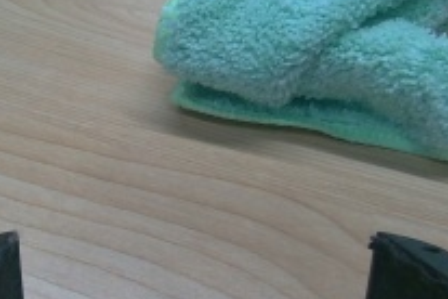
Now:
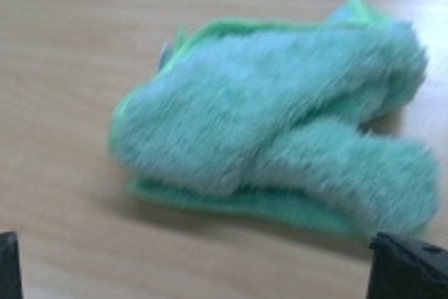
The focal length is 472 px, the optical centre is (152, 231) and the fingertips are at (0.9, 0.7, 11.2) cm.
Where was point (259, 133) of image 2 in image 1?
[324, 30]
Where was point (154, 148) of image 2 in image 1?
[208, 46]
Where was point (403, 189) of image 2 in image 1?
out of view
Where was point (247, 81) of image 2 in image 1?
out of view
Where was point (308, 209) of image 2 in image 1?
[368, 122]
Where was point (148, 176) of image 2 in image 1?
[198, 78]
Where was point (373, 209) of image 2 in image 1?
[446, 115]
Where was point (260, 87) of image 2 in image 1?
out of view
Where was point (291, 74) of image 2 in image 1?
out of view
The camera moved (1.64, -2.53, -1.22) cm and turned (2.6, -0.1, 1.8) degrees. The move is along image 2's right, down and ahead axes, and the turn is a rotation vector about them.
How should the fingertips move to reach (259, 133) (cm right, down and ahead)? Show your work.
In image 1: (324, 30)
Lens distortion: small
Without the rotation = (324, 30) rotated by (-2.6, 0.1, -1.8) degrees = (316, 50)
Disparity in y = 50 - 133 = -83 px
Pixels from centre = 50 - 231 = -181 px
Depth = (focal length * move down - pixels from centre * move ahead) / disparity = (472 * (-2.53) - (-181) * (-1.22)) / (-83) = (-1194.16 - 220.82) / (-83) = -1414.98 / (-83) = 17.0 cm
Right of the camera = (x - centre x) * depth / focal length = (259 - 152) * 17.0 / 472 = 3.9 cm
Down from the camera = (y - centre y) * depth / focal length = (133 - 231) * 17.0 / 472 = -3.5 cm
From the fingertips = (right, down, depth) - fingertips = (3.9, -3.5, 17.0) - (0.9, 0.7, 11.2) = (3.0, -4.2, 5.8) cm
Between the fingers? no
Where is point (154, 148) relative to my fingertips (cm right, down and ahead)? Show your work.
In image 1: (208, 46)
Lens distortion: small
Without the rotation = (208, 46) rotated by (-2.6, 0.1, -1.8) degrees = (202, 69)
Disparity in y = 69 - 148 = -79 px
Pixels from centre = 69 - 231 = -162 px
Depth = (focal length * move down - pixels from centre * move ahead) / disparity = (472 * (-2.53) - (-162) * (-1.22)) / (-79) = (-1194.16 - 197.64) / (-79) = -1391.8 / (-79) = 17.6 cm
Right of the camera = (x - centre x) * depth / focal length = (154 - 152) * 17.6 / 472 = 0.1 cm
Down from the camera = (y - centre y) * depth / focal length = (148 - 231) * 17.6 / 472 = -3.1 cm
From the fingertips = (right, down, depth) - fingertips = (0.1, -3.1, 17.6) - (0.9, 0.7, 11.2) = (-0.8, -3.8, 6.4) cm
Between the fingers? no
